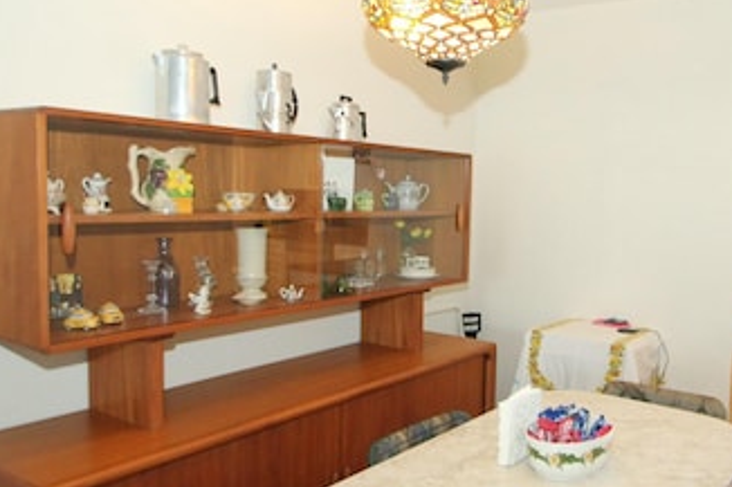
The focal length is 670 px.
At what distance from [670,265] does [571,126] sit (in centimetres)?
89

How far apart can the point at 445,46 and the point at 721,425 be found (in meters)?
1.44

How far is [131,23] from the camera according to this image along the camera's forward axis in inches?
92.9

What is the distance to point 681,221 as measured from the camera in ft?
9.88

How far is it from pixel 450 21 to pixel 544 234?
2.15 metres

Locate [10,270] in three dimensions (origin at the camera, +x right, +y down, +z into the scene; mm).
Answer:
(-909, 72, 1942)

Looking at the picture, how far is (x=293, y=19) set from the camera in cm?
284

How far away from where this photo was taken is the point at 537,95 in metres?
3.52

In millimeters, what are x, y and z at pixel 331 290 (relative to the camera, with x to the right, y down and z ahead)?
(-122, 188, 2729)

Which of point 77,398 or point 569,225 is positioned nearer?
point 77,398

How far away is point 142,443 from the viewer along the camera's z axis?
6.66ft

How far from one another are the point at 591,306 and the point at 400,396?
1.25 metres

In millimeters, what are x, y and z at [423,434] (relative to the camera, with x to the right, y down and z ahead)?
(182, 580, 2034)

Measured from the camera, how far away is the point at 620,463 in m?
1.74

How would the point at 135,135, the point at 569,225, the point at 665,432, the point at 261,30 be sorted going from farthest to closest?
1. the point at 569,225
2. the point at 261,30
3. the point at 135,135
4. the point at 665,432

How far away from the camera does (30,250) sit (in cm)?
187

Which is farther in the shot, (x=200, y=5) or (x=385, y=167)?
(x=385, y=167)

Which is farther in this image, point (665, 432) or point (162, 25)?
point (162, 25)

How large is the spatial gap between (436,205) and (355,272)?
59 cm

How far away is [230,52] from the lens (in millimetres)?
2616

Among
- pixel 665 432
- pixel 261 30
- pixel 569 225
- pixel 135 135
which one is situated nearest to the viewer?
pixel 665 432

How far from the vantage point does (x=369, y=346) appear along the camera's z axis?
315 centimetres

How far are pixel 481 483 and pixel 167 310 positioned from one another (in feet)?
3.91
